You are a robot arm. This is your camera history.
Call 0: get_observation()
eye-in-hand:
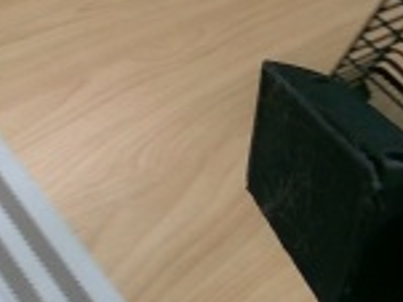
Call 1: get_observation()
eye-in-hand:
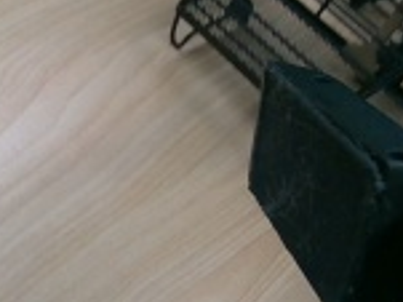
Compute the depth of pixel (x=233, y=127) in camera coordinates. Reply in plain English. Roughly 12.9 inches.
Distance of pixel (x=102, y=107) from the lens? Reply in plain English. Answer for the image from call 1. That's 11.8 inches.
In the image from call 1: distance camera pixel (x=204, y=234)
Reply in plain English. 11.0 inches or so.
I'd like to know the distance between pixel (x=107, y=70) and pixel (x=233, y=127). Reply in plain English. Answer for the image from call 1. That's roughly 3.0 inches.
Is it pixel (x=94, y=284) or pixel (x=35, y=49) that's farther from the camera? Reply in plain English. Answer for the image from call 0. That would be pixel (x=35, y=49).
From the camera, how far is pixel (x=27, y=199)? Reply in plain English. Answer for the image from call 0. It's roughly 13.0 inches from the lens.
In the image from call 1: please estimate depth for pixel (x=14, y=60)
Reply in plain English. Somewhere near 11.5 inches.
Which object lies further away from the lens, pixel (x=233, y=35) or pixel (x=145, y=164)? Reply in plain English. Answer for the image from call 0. Pixel (x=233, y=35), I'd say.
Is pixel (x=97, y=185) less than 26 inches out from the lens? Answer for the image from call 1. yes
